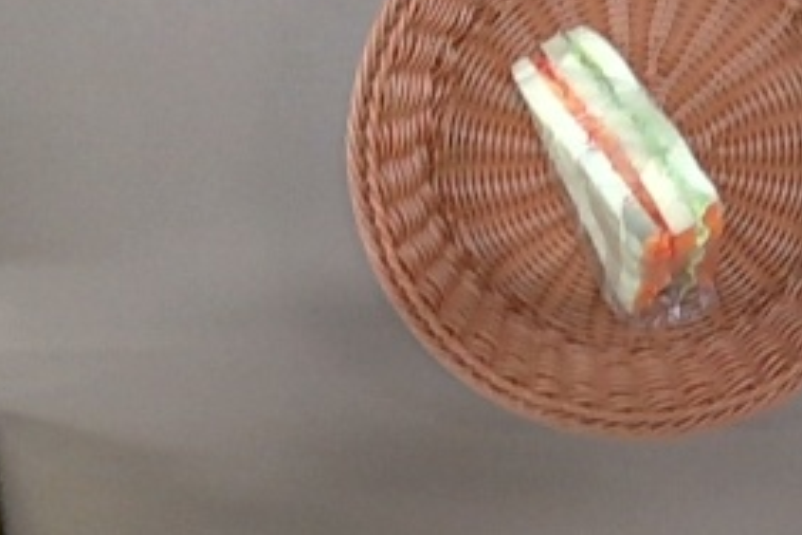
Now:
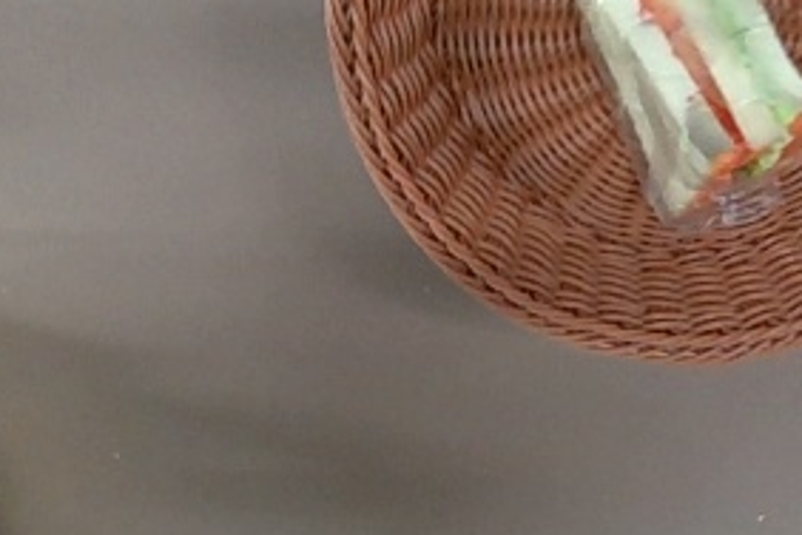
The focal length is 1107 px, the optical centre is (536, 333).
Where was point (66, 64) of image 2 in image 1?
[136, 209]
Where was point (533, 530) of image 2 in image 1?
out of view
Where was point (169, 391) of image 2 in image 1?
[204, 489]
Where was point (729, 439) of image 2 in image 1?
[691, 520]
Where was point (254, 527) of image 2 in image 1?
out of view
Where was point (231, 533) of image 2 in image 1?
out of view
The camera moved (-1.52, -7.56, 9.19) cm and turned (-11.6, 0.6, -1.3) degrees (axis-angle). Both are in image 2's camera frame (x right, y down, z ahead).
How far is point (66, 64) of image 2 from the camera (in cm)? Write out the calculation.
Same point in image 1: (136, 209)
Lens distortion: small
Corrected for the turn = (136, 209) rotated by (11.6, -0.6, 1.3) degrees = (110, -37)
Parallax in y = -37 - 64 = -101 px
Pixels from centre = -37 - 333 = -370 px
Depth = (focal length · move down - pixels from centre · move ahead) / parallax = (1107 · (-7.56) - (-370) · 9.19) / (-101) = (-8368.92 - (-3400.3)) / (-101) = -4968.62 / (-101) = 49.2 cm
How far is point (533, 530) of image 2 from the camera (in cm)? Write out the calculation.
Same point in image 1: out of view, so can't triangulate
Estimated depth ≈ 59.8 cm
